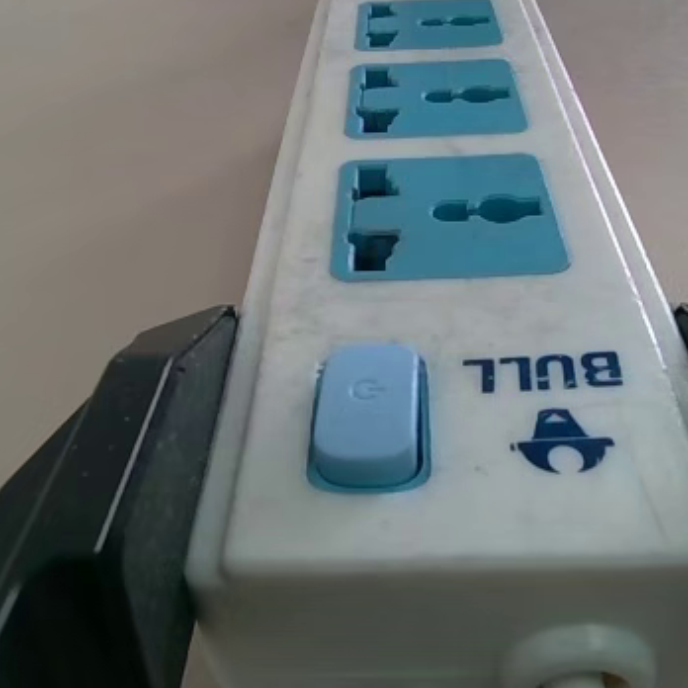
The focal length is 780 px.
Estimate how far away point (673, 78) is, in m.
0.228
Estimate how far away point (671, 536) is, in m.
0.070
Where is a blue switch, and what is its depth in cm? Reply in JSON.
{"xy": [370, 390], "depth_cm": 8.2}
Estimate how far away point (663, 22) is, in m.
0.260
